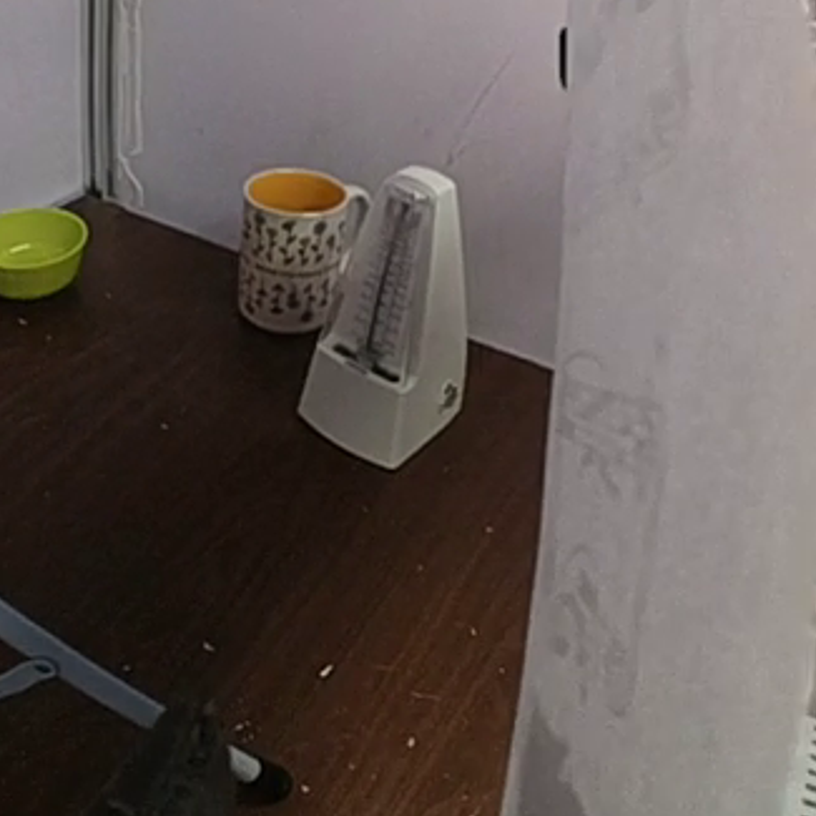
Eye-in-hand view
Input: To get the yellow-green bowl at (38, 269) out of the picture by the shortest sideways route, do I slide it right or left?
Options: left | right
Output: left
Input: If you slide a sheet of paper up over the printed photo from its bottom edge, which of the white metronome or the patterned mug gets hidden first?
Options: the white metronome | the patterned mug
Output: the white metronome
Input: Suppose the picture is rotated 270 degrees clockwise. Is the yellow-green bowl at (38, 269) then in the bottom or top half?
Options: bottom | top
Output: bottom
